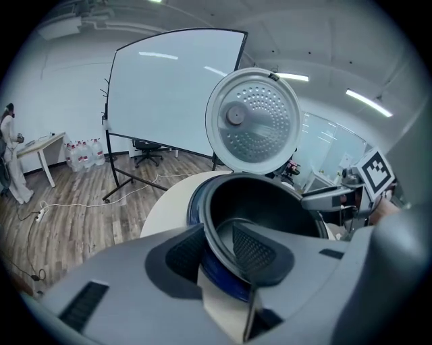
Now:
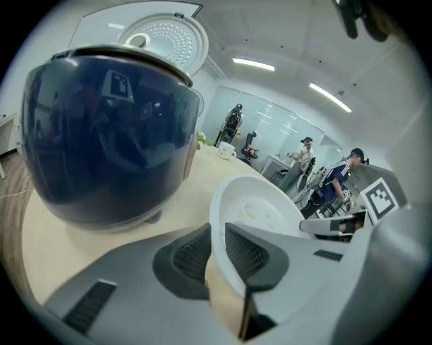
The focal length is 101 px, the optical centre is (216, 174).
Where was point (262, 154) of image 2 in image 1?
[305, 170]
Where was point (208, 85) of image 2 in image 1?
hidden
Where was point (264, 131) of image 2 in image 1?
[304, 142]
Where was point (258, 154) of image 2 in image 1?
[300, 170]
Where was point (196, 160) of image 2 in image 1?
hidden
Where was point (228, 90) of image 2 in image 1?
hidden
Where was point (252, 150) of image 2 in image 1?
[293, 166]
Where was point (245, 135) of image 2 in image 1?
hidden
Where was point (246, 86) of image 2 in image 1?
hidden
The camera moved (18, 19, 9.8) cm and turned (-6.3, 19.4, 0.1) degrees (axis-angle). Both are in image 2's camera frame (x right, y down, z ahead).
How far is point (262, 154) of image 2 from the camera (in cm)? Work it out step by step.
In image 1: (305, 170)
Lens distortion: too large to triangulate
Depth ~ 341.7 cm
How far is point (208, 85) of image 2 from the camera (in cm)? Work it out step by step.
In image 1: hidden, so can't triangulate
Depth ~ 324.7 cm
